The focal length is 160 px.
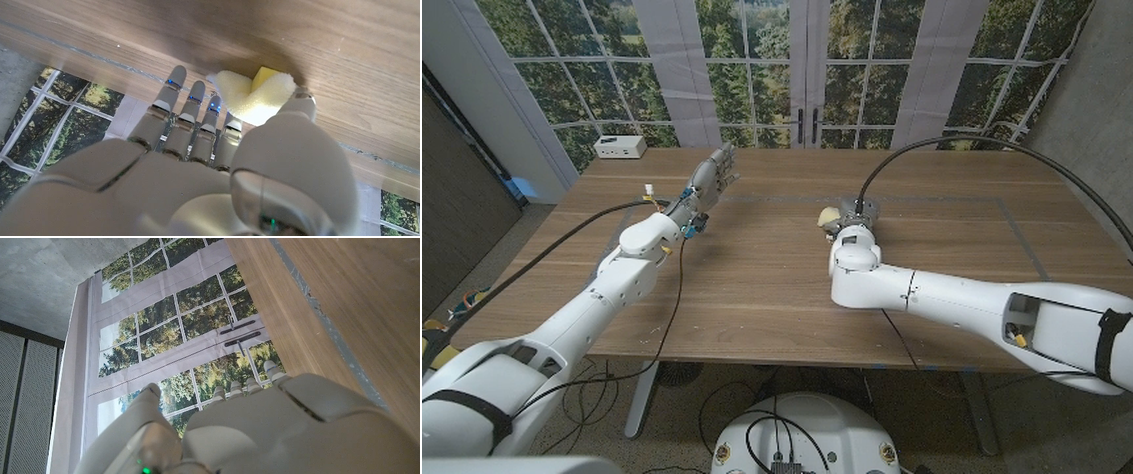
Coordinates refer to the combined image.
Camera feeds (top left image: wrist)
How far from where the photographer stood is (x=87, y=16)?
14.9 centimetres

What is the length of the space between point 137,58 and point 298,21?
16.3 cm

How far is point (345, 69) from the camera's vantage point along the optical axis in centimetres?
8.0

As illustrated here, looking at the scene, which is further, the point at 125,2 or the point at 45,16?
the point at 45,16

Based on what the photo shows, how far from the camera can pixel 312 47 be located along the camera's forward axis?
0.078 meters

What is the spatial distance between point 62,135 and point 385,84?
675 mm

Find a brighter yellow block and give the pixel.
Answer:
(263,78)

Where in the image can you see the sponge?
(242,96)

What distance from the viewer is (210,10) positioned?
86 mm

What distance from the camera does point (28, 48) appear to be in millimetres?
380

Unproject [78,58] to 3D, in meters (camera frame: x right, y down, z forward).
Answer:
(-0.213, -0.089, 0.286)

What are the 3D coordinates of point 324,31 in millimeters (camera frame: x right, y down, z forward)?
(50, -35, 69)

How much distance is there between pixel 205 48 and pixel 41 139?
63.0 centimetres

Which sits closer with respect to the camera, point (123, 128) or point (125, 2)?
point (125, 2)

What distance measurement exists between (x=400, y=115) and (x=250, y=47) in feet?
0.319

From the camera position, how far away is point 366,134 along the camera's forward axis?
0.120 meters

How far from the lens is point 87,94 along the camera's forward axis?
0.547m

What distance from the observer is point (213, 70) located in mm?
136

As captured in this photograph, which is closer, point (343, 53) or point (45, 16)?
point (343, 53)
